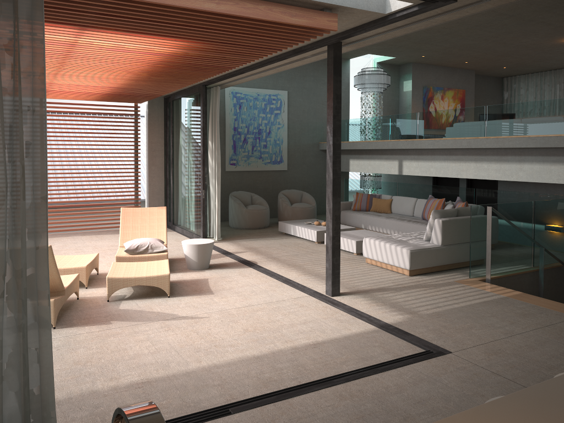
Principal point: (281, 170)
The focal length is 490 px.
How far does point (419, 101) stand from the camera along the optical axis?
559 inches

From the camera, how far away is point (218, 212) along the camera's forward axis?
366 inches

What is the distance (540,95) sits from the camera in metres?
15.5

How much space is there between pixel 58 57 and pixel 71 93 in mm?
3603

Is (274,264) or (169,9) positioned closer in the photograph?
(169,9)

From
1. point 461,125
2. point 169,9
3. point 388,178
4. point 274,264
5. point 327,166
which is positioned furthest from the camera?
point 388,178

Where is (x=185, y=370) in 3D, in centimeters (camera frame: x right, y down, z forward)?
(-75, 155, 377)

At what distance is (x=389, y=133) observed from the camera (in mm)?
11030

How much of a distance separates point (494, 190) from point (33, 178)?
875 centimetres

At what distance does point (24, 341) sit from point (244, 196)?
28.8 ft

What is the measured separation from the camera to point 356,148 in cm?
1177

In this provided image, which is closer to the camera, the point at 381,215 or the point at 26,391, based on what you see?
the point at 26,391

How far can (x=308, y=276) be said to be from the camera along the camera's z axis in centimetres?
657

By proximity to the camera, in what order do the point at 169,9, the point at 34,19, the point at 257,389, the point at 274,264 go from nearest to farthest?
the point at 34,19 → the point at 257,389 → the point at 169,9 → the point at 274,264

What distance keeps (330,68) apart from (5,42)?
380cm

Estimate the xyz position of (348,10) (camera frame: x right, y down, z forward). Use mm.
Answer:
(596, -1441, 4371)

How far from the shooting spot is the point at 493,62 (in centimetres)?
1399

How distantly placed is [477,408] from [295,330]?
10.8 ft

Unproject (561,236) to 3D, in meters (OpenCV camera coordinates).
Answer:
(4.31, 1.01, 7.51)

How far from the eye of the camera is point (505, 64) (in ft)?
46.7

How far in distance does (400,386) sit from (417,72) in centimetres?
1195

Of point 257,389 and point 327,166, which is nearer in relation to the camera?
point 257,389

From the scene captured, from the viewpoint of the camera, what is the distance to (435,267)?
6.82 meters
